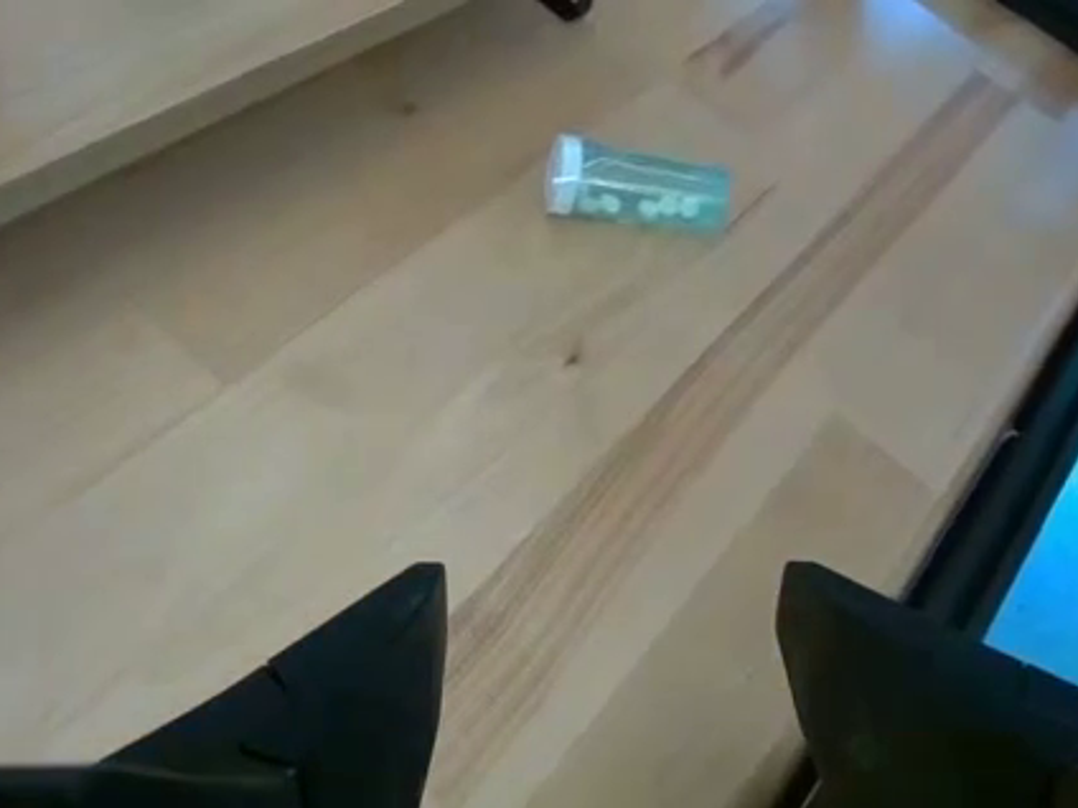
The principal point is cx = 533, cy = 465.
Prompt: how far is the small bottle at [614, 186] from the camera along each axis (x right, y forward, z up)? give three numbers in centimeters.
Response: (2.8, 29.0, 9.8)

